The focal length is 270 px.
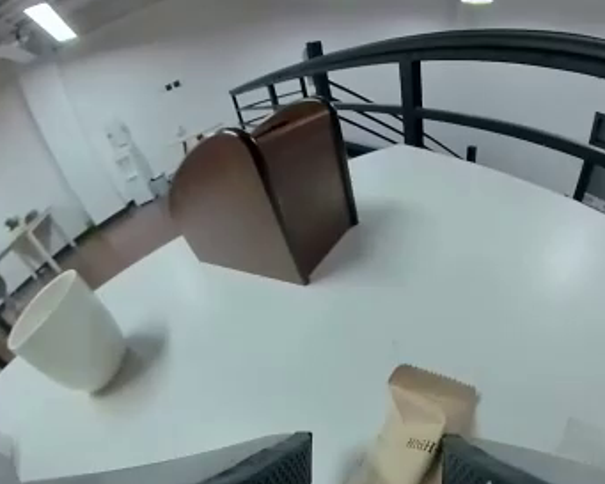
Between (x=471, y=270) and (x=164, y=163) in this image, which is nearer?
(x=471, y=270)

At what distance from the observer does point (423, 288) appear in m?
0.179

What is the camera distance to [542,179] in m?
3.798

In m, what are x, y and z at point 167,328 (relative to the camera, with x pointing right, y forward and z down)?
(-0.121, 0.225, 0.070)

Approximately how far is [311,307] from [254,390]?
0.072m

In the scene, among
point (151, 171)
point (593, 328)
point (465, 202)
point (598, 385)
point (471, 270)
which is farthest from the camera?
point (151, 171)

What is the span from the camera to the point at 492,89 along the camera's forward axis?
4070mm

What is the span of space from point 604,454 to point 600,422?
1.8cm

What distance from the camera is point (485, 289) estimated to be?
160 mm

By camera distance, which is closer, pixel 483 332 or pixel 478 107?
pixel 483 332

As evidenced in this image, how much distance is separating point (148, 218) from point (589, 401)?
4.022 meters

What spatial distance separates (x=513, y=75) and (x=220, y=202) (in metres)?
5.814

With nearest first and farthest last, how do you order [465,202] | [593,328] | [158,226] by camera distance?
[593,328] < [465,202] < [158,226]

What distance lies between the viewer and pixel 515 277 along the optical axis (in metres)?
0.161

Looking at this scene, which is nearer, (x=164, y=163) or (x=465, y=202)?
(x=465, y=202)

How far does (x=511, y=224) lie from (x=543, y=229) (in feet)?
0.108

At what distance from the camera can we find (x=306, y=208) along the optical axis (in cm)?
21.6

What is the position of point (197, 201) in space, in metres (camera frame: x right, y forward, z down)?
(-0.088, 0.234, -0.036)

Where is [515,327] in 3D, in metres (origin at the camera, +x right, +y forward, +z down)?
(0.132, 0.127, 0.048)

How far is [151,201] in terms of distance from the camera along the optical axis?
4082 mm

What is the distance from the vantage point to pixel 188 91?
12.888 feet

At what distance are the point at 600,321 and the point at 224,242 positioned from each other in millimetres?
305

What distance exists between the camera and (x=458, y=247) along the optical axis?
20.6 cm
